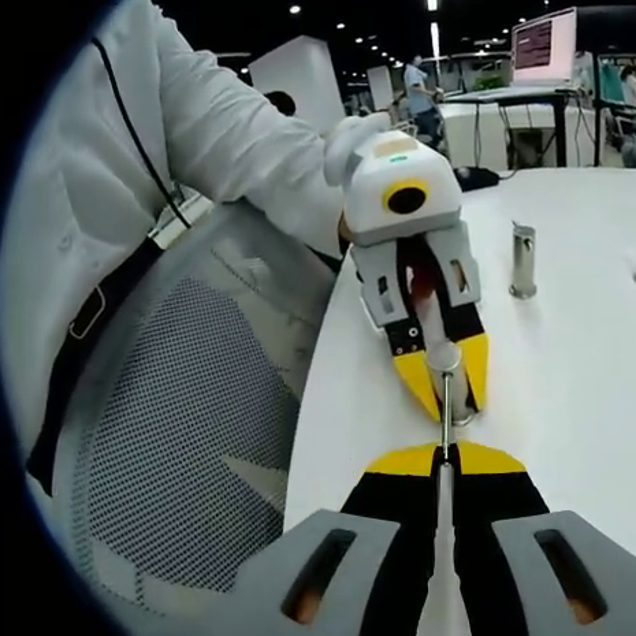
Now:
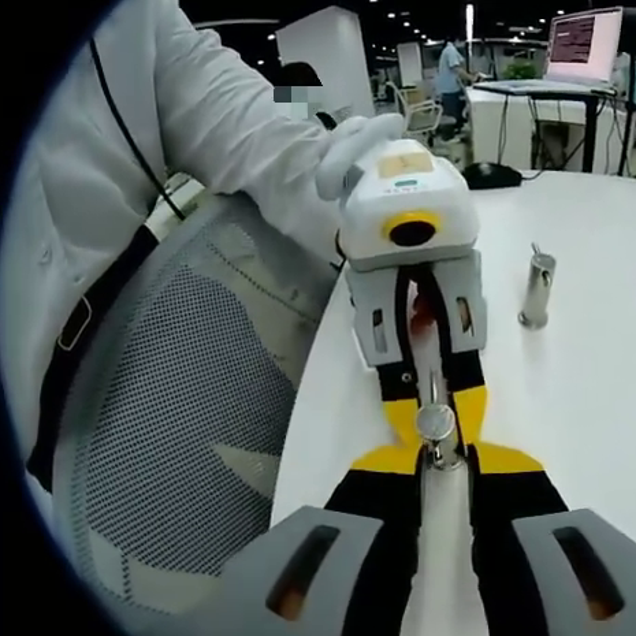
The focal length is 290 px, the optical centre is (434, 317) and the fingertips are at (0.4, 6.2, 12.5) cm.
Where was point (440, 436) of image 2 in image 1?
[450, 367]
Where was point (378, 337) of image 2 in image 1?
[384, 301]
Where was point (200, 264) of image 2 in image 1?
[206, 272]
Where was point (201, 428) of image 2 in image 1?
[207, 438]
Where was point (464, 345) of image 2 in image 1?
[461, 300]
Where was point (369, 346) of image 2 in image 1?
[377, 309]
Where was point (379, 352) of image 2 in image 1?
[386, 312]
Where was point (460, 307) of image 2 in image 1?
[454, 269]
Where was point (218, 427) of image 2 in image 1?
[224, 437]
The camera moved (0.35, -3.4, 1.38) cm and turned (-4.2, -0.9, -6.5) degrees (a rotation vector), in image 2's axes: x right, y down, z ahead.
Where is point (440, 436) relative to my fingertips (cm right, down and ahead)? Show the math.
Match in image 1: (450, 367)
Lens distortion: too large to triangulate
Estimated depth ≈ 12.5 cm
Right of the camera ≈ 0.2 cm
Down from the camera ≈ 5.5 cm
Offset = (right, down, depth) - fingertips = (0.2, 5.5, 12.5) - (0.4, 6.2, 12.5) = (-0.2, -0.7, 0.0) cm
Between the fingers? yes
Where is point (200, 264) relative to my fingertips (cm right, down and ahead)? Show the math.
Match in image 1: (206, 272)
Lens distortion: too large to triangulate
Estimated depth ≈ 19.4 cm
Right of the camera ≈ -21.1 cm
Down from the camera ≈ -4.7 cm
Offset = (right, down, depth) - fingertips = (-21.1, -4.7, 19.4) - (0.4, 6.2, 12.5) = (-21.5, -10.9, 6.9) cm
Between the fingers? no
